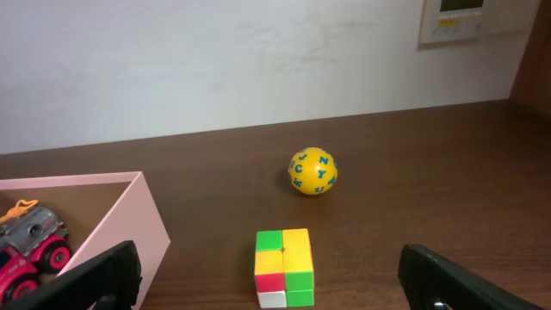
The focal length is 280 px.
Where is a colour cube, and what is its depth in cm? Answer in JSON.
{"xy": [284, 265], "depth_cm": 23.3}
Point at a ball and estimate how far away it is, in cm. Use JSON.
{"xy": [312, 166], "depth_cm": 35.6}
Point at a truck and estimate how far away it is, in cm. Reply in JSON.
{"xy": [35, 249], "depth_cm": 27.2}
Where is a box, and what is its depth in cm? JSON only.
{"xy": [89, 201], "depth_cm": 29.6}
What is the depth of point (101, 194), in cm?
29.1
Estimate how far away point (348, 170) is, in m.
0.44
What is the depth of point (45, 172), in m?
0.53
